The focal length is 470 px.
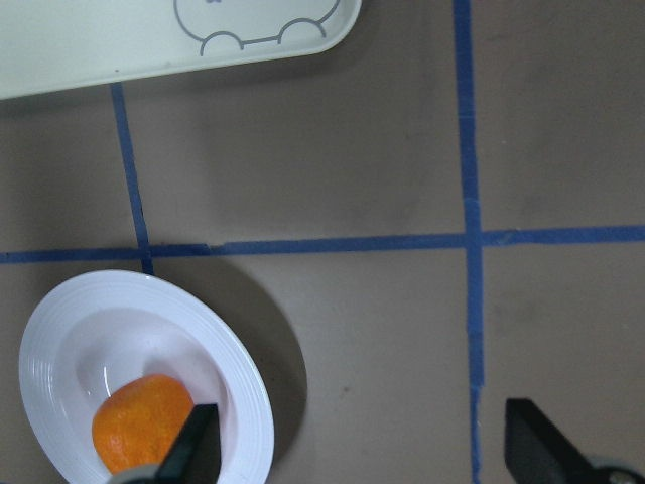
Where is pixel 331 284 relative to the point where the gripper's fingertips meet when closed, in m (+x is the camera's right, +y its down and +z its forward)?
(-0.009, -0.028, 0.169)

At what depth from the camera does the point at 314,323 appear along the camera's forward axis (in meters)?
0.339

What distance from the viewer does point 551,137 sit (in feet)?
0.895

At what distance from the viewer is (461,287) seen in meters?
0.306

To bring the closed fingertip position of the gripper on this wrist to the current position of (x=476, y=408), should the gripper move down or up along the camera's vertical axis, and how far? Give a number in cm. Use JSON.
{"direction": "down", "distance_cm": 5.8}

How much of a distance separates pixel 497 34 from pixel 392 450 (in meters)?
0.290

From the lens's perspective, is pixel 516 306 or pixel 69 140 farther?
pixel 69 140

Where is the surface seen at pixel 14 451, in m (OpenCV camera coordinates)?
(-0.308, 0.209, 0.454)

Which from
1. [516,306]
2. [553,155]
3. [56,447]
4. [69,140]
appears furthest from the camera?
[56,447]

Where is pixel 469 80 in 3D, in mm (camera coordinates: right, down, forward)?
(84, -94, 277)

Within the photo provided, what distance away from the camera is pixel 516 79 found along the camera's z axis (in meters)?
0.271

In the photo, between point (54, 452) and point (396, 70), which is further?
point (54, 452)

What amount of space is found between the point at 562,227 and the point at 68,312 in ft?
1.166

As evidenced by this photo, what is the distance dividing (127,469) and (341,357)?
0.165m

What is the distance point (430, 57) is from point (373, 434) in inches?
10.42

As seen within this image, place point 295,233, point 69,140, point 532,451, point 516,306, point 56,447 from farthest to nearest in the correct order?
point 56,447
point 69,140
point 295,233
point 516,306
point 532,451

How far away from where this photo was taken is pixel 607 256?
0.280 m

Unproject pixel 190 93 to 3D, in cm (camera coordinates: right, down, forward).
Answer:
(-9.5, -10.1, 32.2)

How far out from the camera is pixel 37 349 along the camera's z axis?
372 millimetres

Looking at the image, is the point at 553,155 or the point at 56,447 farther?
the point at 56,447

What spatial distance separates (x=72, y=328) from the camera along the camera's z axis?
1.192ft

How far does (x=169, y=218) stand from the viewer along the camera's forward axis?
0.349 metres

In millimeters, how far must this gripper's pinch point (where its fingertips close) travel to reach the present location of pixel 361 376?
185

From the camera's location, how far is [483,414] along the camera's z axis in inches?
12.68

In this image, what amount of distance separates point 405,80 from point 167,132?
17.1cm

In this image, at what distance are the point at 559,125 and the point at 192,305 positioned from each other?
26.1cm

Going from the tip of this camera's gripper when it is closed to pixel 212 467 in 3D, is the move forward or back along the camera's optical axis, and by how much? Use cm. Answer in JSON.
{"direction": "back", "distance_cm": 2.4}
